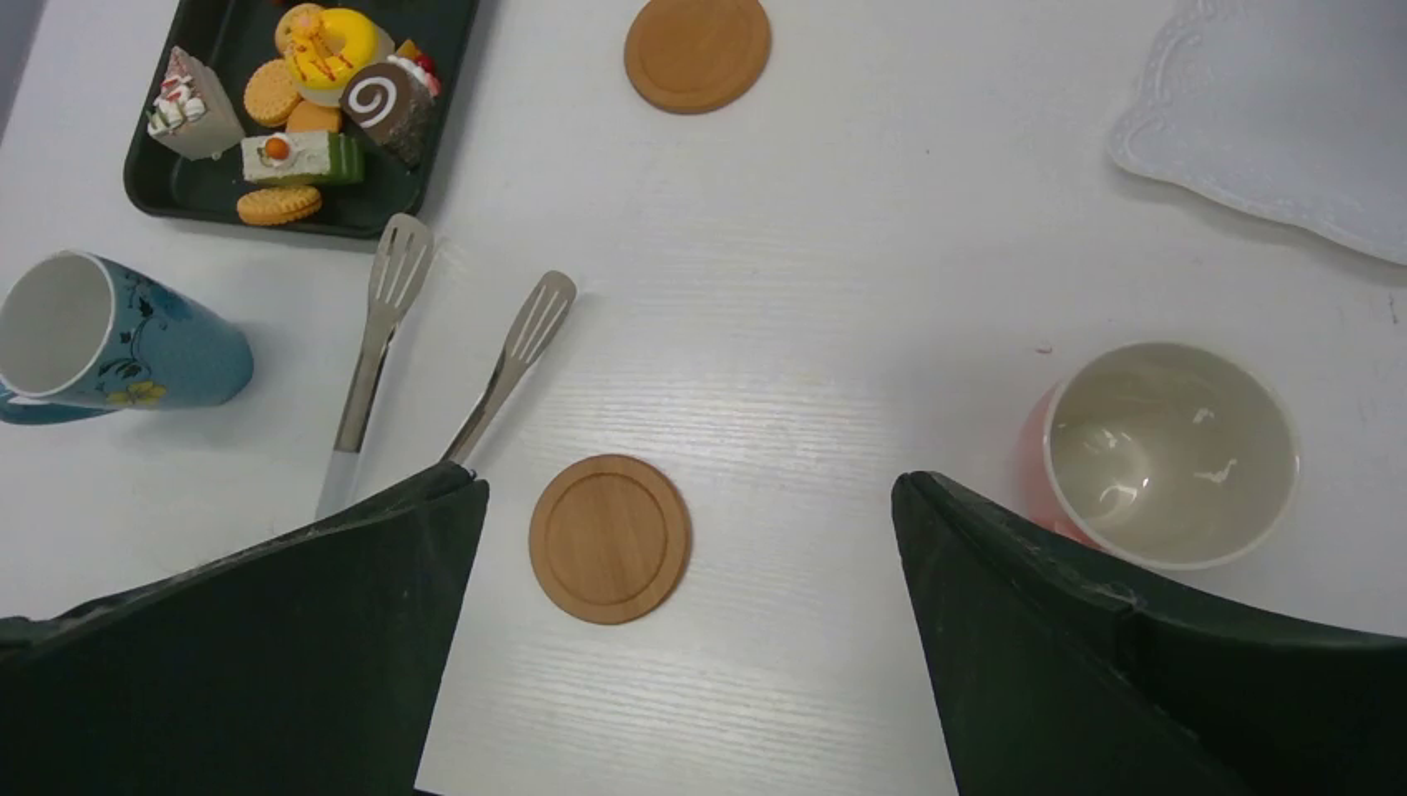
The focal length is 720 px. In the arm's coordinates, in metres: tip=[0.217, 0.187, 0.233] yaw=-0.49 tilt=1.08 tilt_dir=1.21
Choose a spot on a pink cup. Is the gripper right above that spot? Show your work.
Pink cup: at (1168, 450)
Going straight down, the gripper lands at: (793, 516)
Error right in the image ≈ 0.163 m
Error up in the image ≈ 0.026 m
Image right, in the arm's axes = (cos(yaw), sin(yaw)) = (cos(-0.49), sin(-0.49)) = (0.882, -0.471)
Image up, in the arm's axes = (-sin(yaw), cos(yaw)) = (0.471, 0.882)
Move = error right × image right + error up × image up = 0.163 × (0.882, -0.471) + 0.026 × (0.471, 0.882) = (0.156, -0.054) m
New position = tip + move = (0.217, 0.187) + (0.156, -0.054) = (0.373, 0.133) m
Length of the move = √(0.156² + (-0.054)²) = 0.165 m
Lined up (within 0.02 m)? 0.165 ≥ 0.02, so no
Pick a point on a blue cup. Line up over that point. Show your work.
Blue cup: at (108, 340)
Going straight down, the gripper lands at: (793, 516)
Error right in the image ≈ -0.338 m
Error up in the image ≈ 0.084 m
Image right, in the arm's axes = (cos(yaw), sin(yaw)) = (cos(-0.49), sin(-0.49)) = (0.882, -0.471)
Image up, in the arm's axes = (-sin(yaw), cos(yaw)) = (0.471, 0.882)
Move = error right × image right + error up × image up = -0.338 × (0.882, -0.471) + 0.084 × (0.471, 0.882) = (-0.259, 0.233) m
New position = tip + move = (0.217, 0.187) + (-0.259, 0.233) = (-0.042, 0.420) m
Length of the move = √((-0.259)² + 0.233²) = 0.348 m
Lined up already (within 0.02 m)? 0.348 ≥ 0.02, so no
